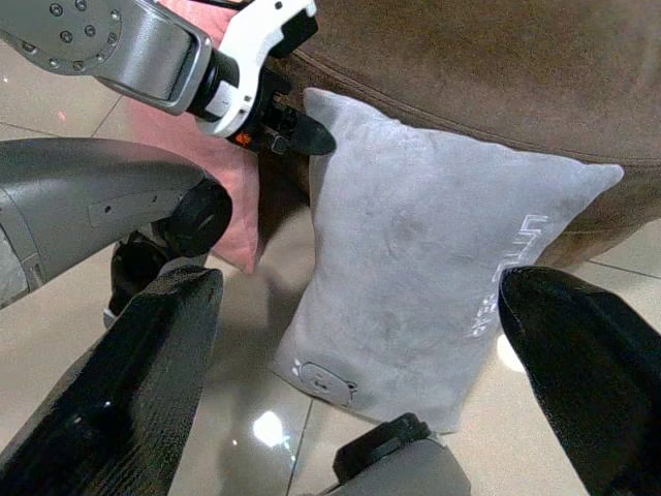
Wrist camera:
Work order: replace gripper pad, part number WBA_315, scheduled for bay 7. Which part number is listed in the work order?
Part number WBA_315.

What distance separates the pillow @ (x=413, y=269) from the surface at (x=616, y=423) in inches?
12.5

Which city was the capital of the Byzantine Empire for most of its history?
Constantinople was the capital of the Byzantine Empire for most of its history.

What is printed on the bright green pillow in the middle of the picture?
The pillow in the middle is grey rather than bright green, and it bears a cartoon animal face and some lettering.

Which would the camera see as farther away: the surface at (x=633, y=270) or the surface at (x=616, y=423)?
surface at (x=633, y=270)

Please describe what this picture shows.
Robotic arms and grippers are positioned around a grey pillow that leans against a brown upholstered surface above a glossy tiled floor, with a pink cushion beside it.

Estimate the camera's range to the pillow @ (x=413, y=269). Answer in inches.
15.1

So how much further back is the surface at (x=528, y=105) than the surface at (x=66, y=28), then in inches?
6.3

